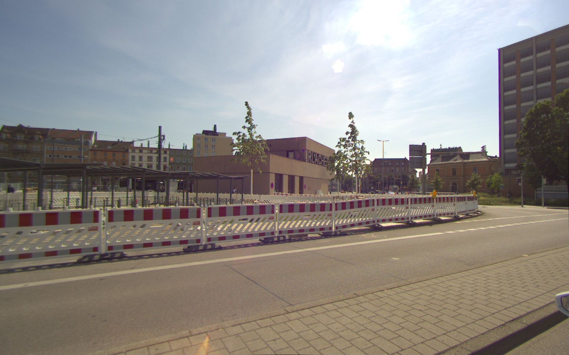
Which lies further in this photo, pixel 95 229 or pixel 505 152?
pixel 505 152

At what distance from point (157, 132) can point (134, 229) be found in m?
19.4

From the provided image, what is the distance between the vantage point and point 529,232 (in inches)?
370

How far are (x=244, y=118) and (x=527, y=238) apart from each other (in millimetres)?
12132

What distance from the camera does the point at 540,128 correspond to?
4640 centimetres

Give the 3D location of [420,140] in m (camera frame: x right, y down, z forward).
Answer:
(13.66, -3.81, 29.72)

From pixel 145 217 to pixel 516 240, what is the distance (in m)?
9.56

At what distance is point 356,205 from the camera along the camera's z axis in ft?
34.2

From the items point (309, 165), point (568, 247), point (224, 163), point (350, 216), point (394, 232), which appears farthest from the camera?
point (309, 165)

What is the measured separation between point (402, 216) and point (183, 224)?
874 cm

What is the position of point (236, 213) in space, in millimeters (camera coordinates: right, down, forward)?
(-1386, 900, 7977)

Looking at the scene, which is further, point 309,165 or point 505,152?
point 505,152

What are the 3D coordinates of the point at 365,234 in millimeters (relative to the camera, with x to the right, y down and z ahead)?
(2491, 1660, 9239)

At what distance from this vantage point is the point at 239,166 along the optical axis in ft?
92.1

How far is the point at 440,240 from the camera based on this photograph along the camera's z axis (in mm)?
7969

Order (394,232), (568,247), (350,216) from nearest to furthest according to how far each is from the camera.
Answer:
(568,247) → (394,232) → (350,216)

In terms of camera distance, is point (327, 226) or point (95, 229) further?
point (95, 229)

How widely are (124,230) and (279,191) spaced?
17381 mm

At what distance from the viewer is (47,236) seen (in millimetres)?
8448

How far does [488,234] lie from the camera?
905 centimetres

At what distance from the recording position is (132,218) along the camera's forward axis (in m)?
6.65

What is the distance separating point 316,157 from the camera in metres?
39.4

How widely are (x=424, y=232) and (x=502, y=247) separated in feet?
8.29
